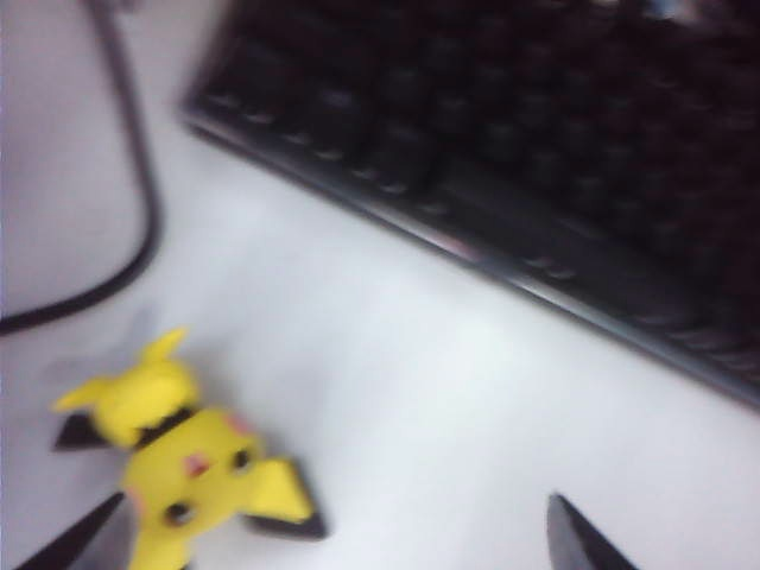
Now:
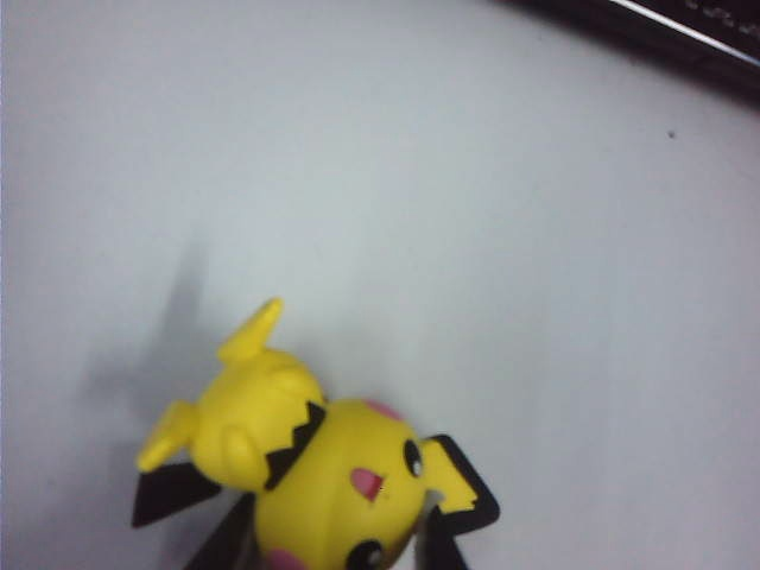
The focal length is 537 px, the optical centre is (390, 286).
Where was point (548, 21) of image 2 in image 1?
[731, 398]
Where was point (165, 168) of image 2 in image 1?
[504, 507]
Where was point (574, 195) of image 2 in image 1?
[733, 537]
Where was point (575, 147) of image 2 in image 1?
[738, 499]
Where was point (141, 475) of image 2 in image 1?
on the gripper
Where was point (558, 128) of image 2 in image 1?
[729, 483]
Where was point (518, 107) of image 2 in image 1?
[705, 466]
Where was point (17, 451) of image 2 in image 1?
out of view
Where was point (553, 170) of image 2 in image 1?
[722, 517]
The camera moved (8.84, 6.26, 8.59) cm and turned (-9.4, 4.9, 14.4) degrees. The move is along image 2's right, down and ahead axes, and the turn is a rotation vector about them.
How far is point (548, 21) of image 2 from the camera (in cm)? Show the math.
In image 1: (731, 398)
Lens distortion: small
Without the rotation = (731, 398) rotated by (9.4, -4.9, -14.4) degrees = (673, 229)
Parallax in y = 229 − 21 = 208 px
Pixels from centre = 229 − 286 = -57 px
Depth = (focal length × move down − pixels from centre × move ahead) ÷ parallax = (537 × 6.26 − (-57) × 8.59) ÷ 208 = (3361.62 − (-489.63)) ÷ 208 = 3851.25 ÷ 208 = 18.5 cm
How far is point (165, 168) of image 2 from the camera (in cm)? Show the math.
In image 1: (504, 507)
Lens distortion: small
Without the rotation = (504, 507) rotated by (9.4, -4.9, -14.4) degrees = (490, 381)
Parallax in x = 490 − 165 = 325 px
Pixels from centre = 490 − 390 = 100 px
Depth = (focal length × move right − pixels from centre × move ahead) ÷ parallax = (537 × 8.84 − 100 × 8.59) ÷ 325 = (4747.08 − 859) ÷ 325 = 3888.08 ÷ 325 = 12.0 cm
